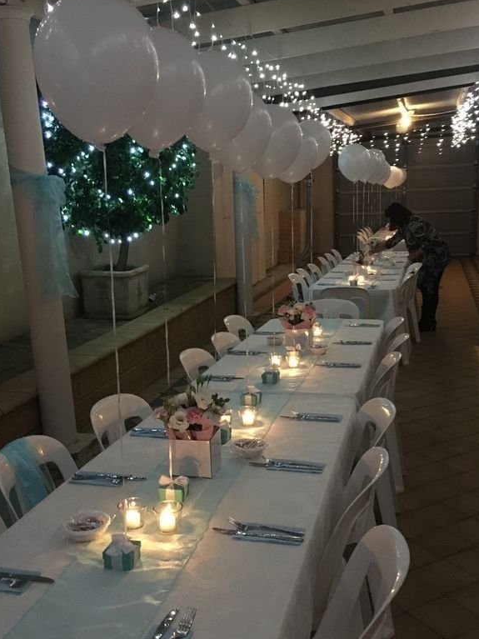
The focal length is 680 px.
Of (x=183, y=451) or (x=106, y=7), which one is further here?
(x=183, y=451)

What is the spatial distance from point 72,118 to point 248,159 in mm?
1808

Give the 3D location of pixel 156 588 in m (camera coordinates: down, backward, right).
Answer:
(0.71, -1.77, -0.22)

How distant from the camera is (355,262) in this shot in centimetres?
843

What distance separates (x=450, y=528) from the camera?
357 centimetres

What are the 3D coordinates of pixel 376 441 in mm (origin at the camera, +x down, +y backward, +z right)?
(487, -2710, 546)

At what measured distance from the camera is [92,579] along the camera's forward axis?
71.5 inches

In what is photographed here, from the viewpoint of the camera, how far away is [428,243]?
8262mm

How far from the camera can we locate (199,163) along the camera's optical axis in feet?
30.3

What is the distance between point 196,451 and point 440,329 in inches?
255

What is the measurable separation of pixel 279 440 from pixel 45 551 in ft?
3.72

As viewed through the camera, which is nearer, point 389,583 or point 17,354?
point 389,583

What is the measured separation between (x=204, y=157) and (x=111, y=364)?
4.53 metres

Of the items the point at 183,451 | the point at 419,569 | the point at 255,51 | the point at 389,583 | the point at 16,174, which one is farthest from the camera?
the point at 255,51

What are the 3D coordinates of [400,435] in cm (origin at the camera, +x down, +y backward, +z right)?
(82, -485, 114)

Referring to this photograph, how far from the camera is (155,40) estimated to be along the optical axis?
2554 millimetres

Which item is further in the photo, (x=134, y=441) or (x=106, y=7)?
(x=134, y=441)

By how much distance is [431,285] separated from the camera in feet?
27.0

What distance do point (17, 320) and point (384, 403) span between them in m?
4.42

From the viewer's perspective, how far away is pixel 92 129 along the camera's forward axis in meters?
2.14

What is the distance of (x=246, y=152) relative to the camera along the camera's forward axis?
3.75m

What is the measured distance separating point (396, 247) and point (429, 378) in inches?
214

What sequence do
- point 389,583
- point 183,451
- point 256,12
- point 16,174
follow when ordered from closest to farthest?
point 389,583, point 183,451, point 16,174, point 256,12
